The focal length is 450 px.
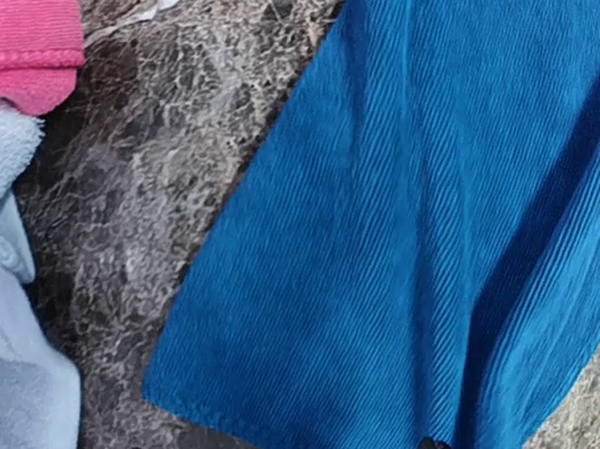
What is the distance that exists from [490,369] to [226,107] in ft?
0.370

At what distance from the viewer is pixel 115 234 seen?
145 millimetres

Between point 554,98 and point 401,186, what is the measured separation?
0.190 ft

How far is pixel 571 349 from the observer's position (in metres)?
0.119

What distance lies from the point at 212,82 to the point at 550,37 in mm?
108

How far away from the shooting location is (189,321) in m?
0.137

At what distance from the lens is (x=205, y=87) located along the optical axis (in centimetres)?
14.0

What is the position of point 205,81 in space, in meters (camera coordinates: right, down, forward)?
(-0.030, -0.047, 0.140)

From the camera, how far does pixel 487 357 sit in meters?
0.120

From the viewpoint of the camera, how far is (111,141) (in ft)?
0.474

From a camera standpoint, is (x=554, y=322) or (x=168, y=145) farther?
(x=168, y=145)

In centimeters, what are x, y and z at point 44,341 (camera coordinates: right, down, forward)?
(-8.2, 3.8, 12.7)

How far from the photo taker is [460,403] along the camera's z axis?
0.398ft

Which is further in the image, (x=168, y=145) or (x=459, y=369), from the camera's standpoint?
(x=168, y=145)

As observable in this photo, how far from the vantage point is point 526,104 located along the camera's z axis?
0.122 metres

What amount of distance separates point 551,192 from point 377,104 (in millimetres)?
59

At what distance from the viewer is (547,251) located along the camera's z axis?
11.9cm

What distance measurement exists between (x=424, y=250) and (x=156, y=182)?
86mm

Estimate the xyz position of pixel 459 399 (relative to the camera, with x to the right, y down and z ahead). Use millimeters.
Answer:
(47, 51, 121)

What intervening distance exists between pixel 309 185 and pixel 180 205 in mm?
43

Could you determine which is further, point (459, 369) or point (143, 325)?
point (143, 325)
